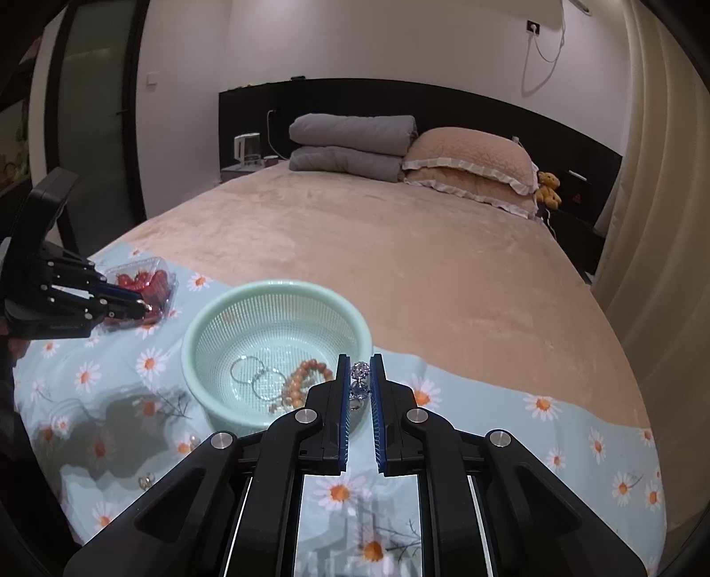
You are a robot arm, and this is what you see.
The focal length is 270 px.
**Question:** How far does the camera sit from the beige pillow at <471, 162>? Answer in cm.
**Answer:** 107.1 cm

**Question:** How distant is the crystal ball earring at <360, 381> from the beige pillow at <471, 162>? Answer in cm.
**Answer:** 127.3 cm

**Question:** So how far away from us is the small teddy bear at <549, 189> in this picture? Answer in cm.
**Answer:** 118.8 cm

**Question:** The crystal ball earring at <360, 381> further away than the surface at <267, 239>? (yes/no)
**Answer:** no

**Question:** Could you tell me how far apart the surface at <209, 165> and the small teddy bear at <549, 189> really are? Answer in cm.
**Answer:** 251.7 cm

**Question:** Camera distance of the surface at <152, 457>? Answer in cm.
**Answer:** 20.1 cm

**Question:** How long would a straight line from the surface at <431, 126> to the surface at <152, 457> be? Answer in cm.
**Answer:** 177.5 cm

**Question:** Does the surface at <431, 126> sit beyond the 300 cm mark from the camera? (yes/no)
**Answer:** no

